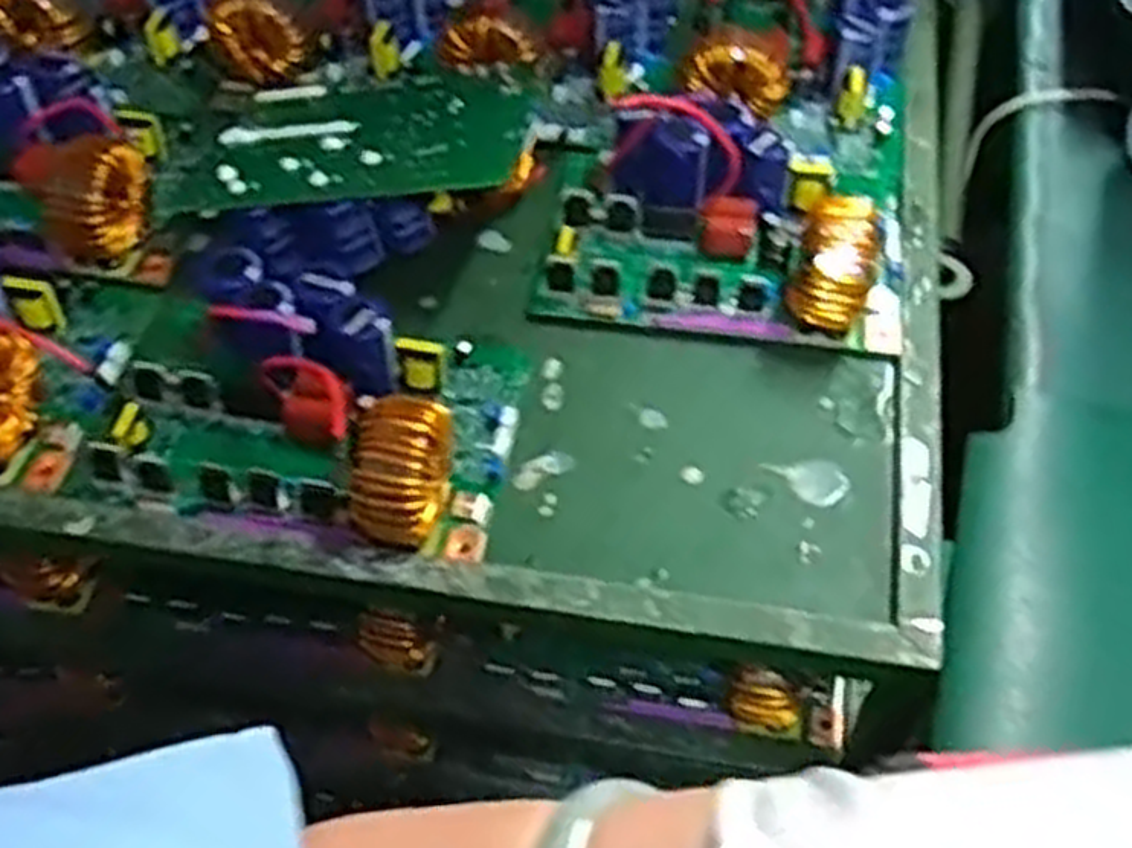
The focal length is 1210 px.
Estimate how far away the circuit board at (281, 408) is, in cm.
60.2
